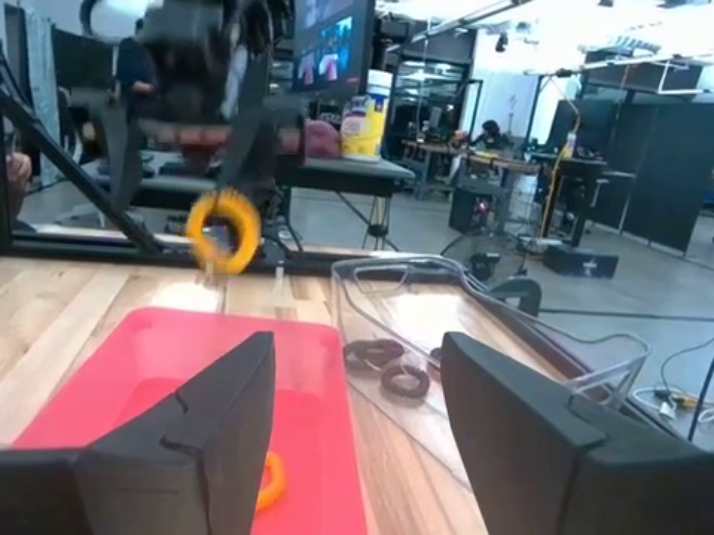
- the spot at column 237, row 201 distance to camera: 33.3cm.
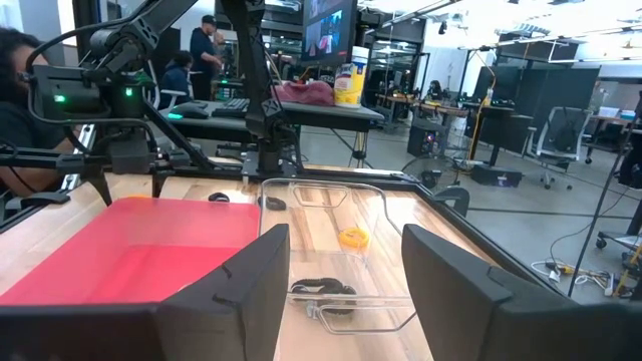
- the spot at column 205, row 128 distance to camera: 105.5cm.
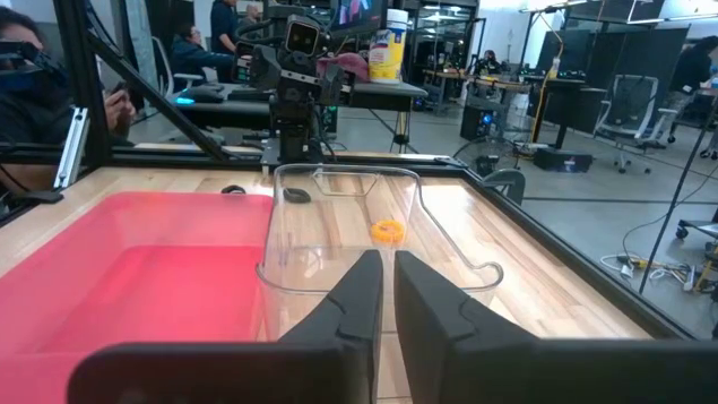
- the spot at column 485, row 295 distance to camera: 41.1cm.
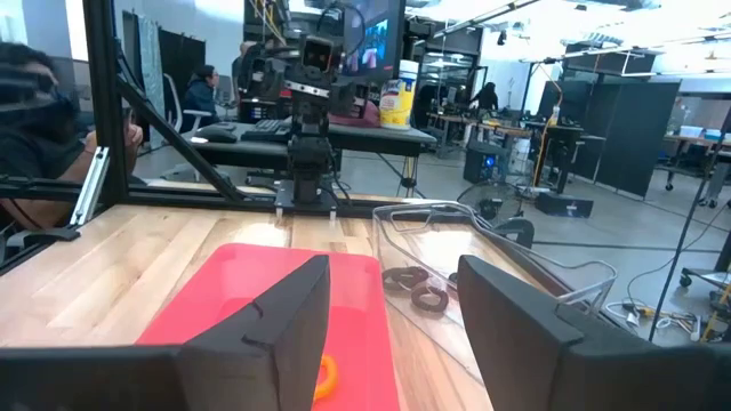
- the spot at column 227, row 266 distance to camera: 44.2cm.
